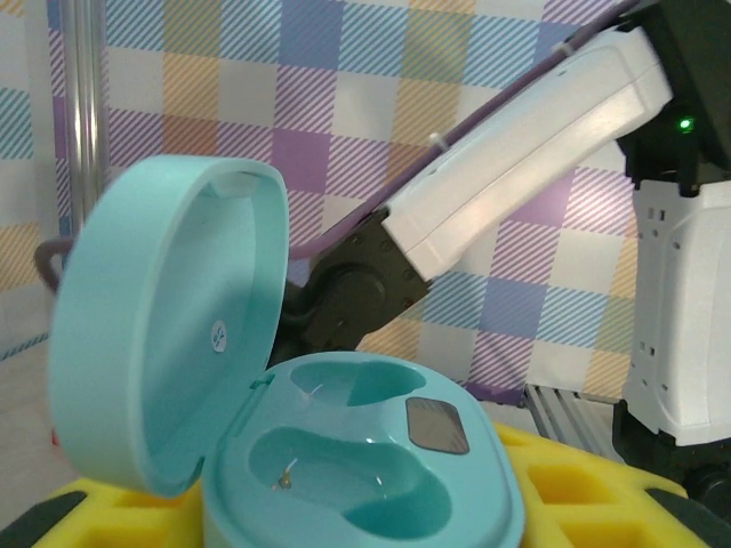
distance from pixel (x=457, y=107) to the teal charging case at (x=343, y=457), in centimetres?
About 63 centimetres, straight-line.

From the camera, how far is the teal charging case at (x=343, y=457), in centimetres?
Its depth is about 7 centimetres.

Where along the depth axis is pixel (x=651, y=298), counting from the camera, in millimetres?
Looks like 320 millimetres.

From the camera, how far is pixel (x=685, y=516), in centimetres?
Its depth is about 6 centimetres.

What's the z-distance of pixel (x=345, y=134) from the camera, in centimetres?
It's roughly 66 centimetres from the lens.

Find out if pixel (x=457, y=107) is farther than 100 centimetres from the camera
no

